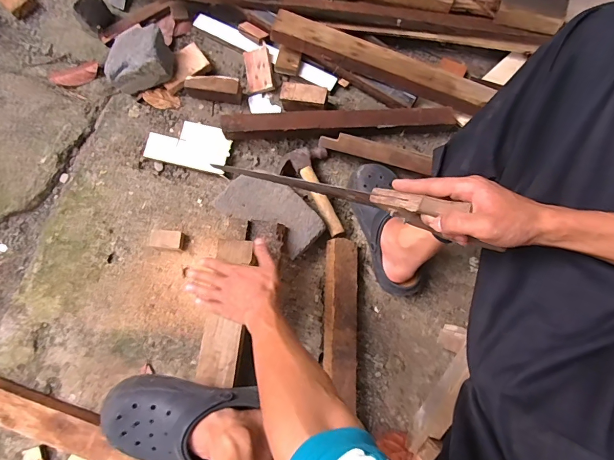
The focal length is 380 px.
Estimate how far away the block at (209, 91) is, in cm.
83.6
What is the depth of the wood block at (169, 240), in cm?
78.5
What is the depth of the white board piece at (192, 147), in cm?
84.2
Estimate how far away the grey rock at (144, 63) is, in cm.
83.6
